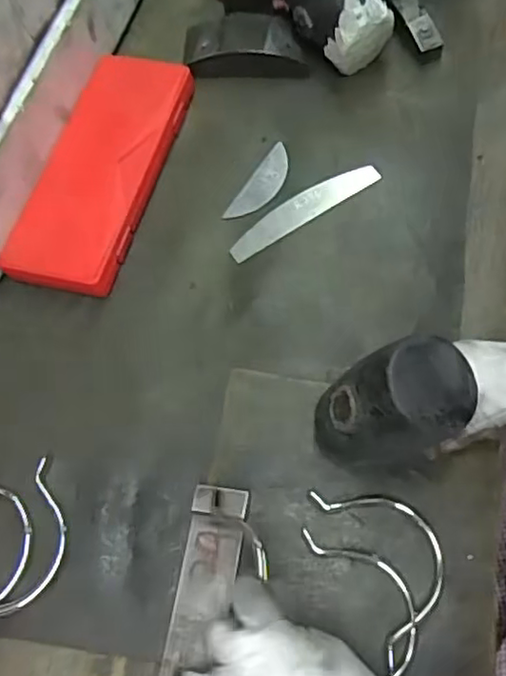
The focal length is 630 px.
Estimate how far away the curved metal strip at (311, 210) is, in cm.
57.3
